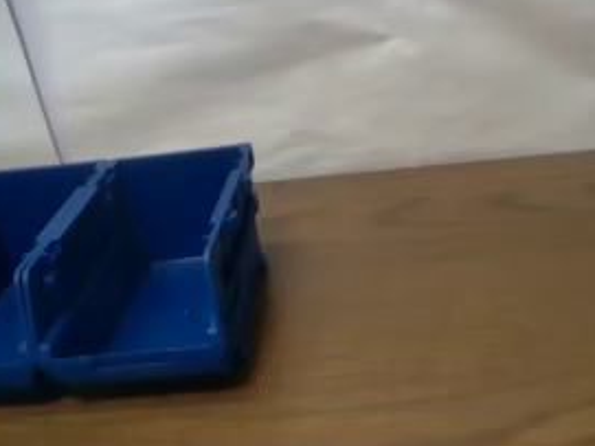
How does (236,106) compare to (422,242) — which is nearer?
(422,242)

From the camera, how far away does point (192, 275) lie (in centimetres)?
50.1

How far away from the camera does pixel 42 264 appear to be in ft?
1.274

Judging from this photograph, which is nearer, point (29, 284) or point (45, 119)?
point (29, 284)

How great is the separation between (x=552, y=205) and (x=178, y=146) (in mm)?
311

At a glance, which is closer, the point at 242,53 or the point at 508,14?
the point at 508,14

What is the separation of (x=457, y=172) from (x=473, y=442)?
309 mm

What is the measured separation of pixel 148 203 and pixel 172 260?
4.5 centimetres

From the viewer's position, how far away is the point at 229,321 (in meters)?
0.379

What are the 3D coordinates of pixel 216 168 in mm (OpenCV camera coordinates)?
(-53, -36, 491)

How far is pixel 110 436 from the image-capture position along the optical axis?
371 millimetres

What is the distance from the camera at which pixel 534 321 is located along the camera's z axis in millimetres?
399

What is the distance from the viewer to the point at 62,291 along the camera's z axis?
1.311 feet

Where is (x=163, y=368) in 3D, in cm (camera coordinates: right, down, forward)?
(-6.8, 7.5, 37.1)

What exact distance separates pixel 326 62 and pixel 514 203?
186 mm

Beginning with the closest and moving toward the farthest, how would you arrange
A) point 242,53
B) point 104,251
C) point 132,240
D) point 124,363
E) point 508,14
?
point 124,363
point 104,251
point 132,240
point 508,14
point 242,53

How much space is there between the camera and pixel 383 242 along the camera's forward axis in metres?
0.510

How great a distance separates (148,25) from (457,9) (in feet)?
0.787

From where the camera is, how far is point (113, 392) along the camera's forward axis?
401 millimetres

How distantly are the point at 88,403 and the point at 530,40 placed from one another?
0.411 meters

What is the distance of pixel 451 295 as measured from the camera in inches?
17.19

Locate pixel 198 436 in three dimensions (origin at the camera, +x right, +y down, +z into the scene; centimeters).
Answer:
(-4.9, 10.7, 36.0)

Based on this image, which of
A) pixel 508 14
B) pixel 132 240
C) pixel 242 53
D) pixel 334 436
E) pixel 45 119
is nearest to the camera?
pixel 334 436
